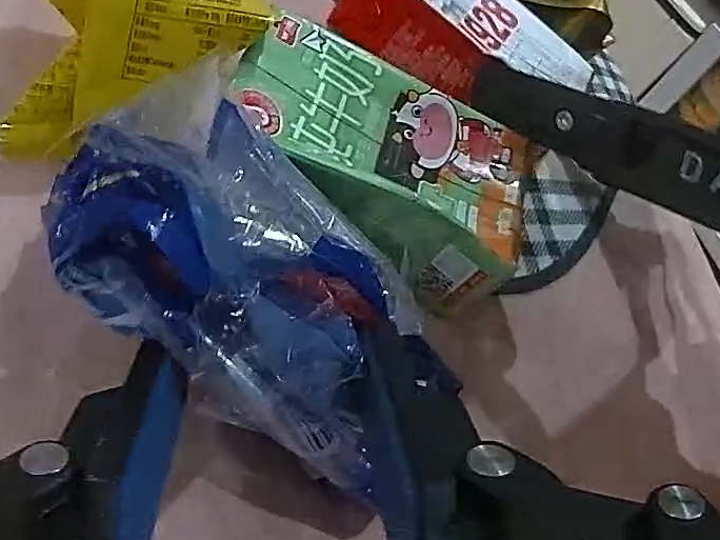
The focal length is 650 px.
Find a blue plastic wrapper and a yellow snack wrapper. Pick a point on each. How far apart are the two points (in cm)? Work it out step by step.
Blue plastic wrapper: at (181, 226), depth ≈ 10.6 cm
Yellow snack wrapper: at (146, 3), depth ≈ 13.7 cm
Gap in the image plane ≈ 4.7 cm
Depth gap = 13.7 − 10.6 = 3.1 cm
Distance = √(gap in the image plane² + depth gap²) = √(4.7² + 3.1²) = 5.6 cm
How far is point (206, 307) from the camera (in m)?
0.106
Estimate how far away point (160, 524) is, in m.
0.121
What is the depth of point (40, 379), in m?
0.129
